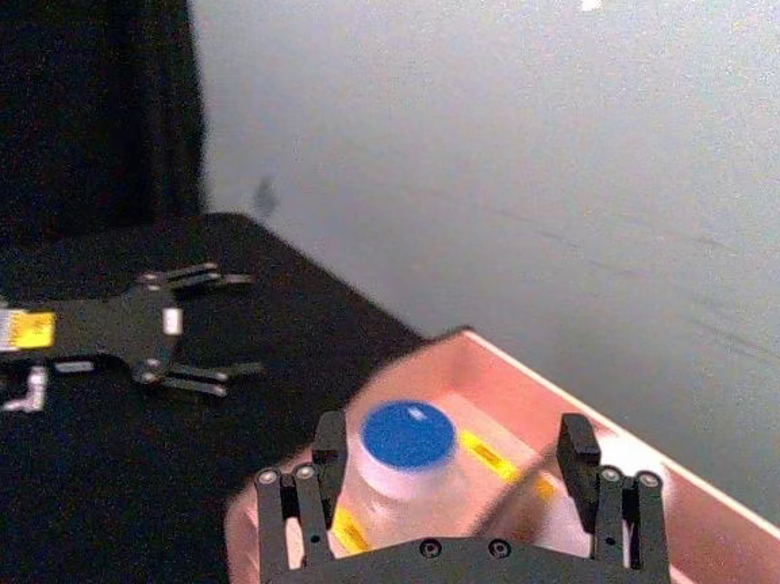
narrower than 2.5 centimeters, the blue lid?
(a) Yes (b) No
b
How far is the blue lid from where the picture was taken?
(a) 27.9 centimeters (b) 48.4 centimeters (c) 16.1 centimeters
a
